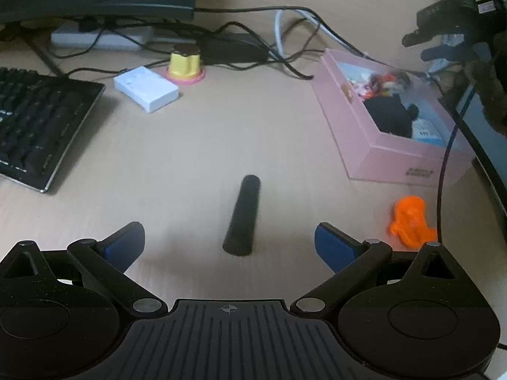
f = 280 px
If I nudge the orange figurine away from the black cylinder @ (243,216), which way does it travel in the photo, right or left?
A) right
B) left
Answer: A)
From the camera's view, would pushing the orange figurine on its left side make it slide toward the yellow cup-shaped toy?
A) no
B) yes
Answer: A)
